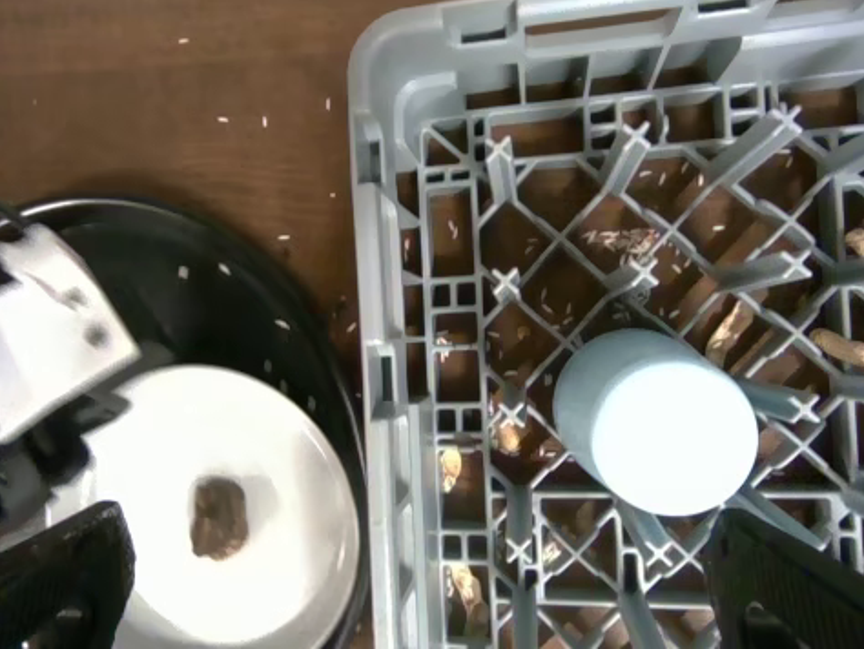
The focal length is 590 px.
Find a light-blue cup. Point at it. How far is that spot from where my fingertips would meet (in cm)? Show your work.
Where the fingertips would meet: at (409, 537), depth ~ 9.5 cm
Light-blue cup: at (653, 411), depth ~ 20.7 cm
Ahead = object depth - fingertip depth = 20.7 - 9.5 = 11.2 cm
Right of the fingertips ~ 8.5 cm
Down from the fingertips ~ -0.3 cm
Total distance = sqrt(ahead**2 + right**2 + down**2) = sqrt(11.2**2 + 8.5**2 + (-0.3)**2) = 14.1 cm
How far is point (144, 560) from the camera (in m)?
0.36
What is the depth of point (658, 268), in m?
0.31
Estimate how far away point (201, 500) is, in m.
0.35
